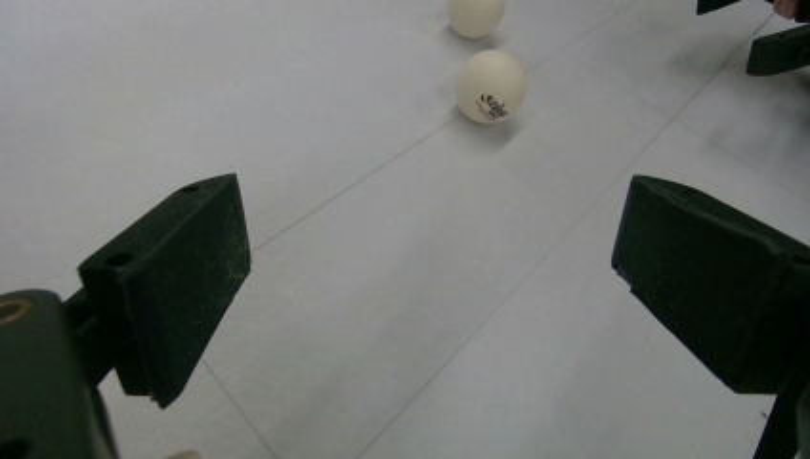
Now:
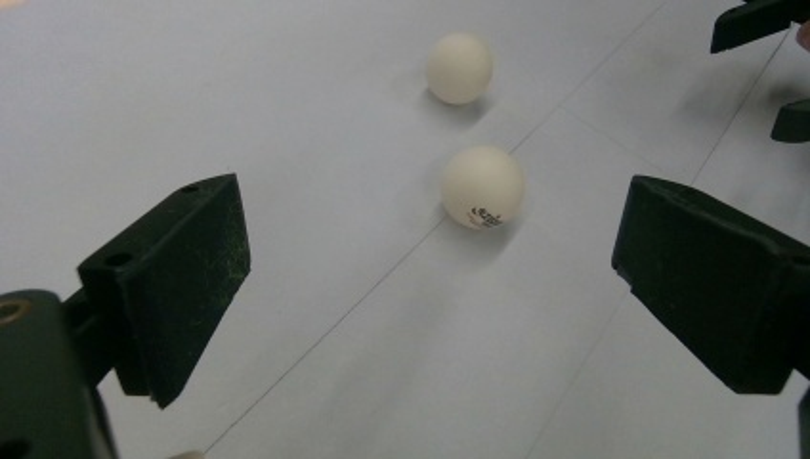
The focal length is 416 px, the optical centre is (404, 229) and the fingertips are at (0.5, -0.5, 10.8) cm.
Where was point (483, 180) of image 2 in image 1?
[491, 75]
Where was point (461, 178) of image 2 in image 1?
[472, 73]
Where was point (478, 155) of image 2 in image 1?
[487, 56]
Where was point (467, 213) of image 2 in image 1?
[476, 101]
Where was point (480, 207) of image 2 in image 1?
[488, 94]
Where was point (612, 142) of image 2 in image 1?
[607, 80]
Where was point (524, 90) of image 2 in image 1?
[532, 36]
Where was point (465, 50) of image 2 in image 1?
out of view
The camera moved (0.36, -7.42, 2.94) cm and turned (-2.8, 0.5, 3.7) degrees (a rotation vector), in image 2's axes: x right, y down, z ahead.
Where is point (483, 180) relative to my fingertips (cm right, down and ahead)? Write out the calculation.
Same point in image 1: (491, 75)
Lens distortion: small
Without the rotation = (491, 75) rotated by (2.8, -0.5, -3.7) degrees = (478, 46)
Parallax in y = 46 - 180 = -134 px
Pixels from centre = 46 - 229 = -183 px
Depth = (focal length * move down - pixels from centre * move ahead) / parallax = (416 * (-7.42) - (-183) * 2.94) / (-134) = (-3086.72 - (-538.02)) / (-134) = -2548.7 / (-134) = 19.0 cm
Right of the camera = (x - centre x) * depth / focal length = (483 - 404) * 19.0 / 416 = 3.6 cm
Down from the camera = (y - centre y) * depth / focal length = (180 - 229) * 19.0 / 416 = -2.2 cm
From the fingertips = (right, down, depth) - fingertips = (3.6, -2.2, 19.0) - (0.5, -0.5, 10.8) = (3.1, -1.7, 8.2) cm
If I closed now, would that point be between the fingertips? no
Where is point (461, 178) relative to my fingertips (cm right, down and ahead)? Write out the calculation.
Same point in image 1: (472, 73)
Lens distortion: small
Without the rotation = (472, 73) rotated by (2.8, -0.5, -3.7) degrees = (459, 46)
Parallax in y = 46 - 178 = -132 px
Pixels from centre = 46 - 229 = -183 px
Depth = (focal length * move down - pixels from centre * move ahead) / parallax = (416 * (-7.42) - (-183) * 2.94) / (-132) = (-3086.72 - (-538.02)) / (-132) = -2548.7 / (-132) = 19.3 cm
Right of the camera = (x - centre x) * depth / focal length = (461 - 404) * 19.3 / 416 = 2.6 cm
Down from the camera = (y - centre y) * depth / focal length = (178 - 229) * 19.3 / 416 = -2.4 cm
From the fingertips = (right, down, depth) - fingertips = (2.6, -2.4, 19.3) - (0.5, -0.5, 10.8) = (2.1, -1.9, 8.5) cm
If I closed now, would that point be between the fingertips? no
